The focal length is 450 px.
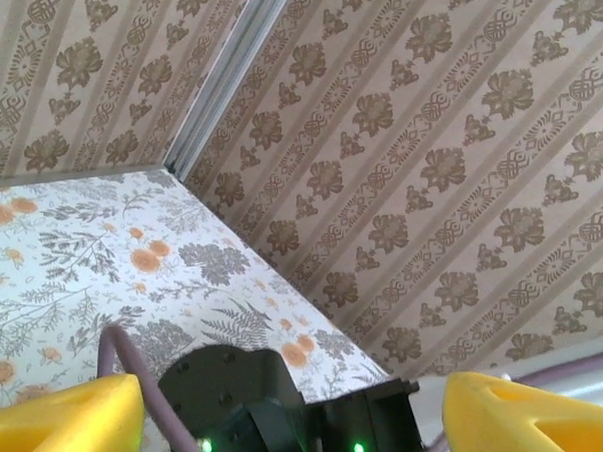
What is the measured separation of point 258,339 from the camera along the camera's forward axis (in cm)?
59.5

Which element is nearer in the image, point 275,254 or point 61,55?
point 61,55

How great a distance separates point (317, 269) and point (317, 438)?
0.536 meters

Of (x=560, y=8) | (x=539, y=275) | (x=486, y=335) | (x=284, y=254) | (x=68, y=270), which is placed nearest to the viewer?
(x=68, y=270)

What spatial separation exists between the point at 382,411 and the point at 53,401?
0.751 ft

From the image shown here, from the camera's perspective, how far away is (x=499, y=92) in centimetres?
64.4

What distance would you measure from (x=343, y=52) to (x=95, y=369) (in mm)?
579

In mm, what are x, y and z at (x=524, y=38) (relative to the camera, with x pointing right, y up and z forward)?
(306, 257, 620)

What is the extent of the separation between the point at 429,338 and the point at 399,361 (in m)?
0.070

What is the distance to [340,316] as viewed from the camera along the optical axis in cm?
80.7

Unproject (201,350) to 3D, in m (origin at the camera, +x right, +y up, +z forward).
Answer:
(-0.057, -0.071, 0.251)

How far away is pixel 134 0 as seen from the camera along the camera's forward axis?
553mm

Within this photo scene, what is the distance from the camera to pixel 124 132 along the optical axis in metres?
0.707

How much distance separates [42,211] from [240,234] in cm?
38.0

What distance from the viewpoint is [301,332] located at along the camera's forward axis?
66.3 centimetres

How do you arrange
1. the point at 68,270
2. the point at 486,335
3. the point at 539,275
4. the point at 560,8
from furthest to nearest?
the point at 486,335, the point at 539,275, the point at 560,8, the point at 68,270

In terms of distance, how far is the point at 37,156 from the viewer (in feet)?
1.951

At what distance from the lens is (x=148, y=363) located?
0.463 m

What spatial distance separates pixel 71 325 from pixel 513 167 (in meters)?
0.610

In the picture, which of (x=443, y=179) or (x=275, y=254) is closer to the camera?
(x=443, y=179)

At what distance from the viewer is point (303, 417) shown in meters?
0.262

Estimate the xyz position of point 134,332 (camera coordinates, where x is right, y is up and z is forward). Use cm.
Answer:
(-18.5, -11.8, 48.3)

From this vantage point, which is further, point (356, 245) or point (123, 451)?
point (356, 245)
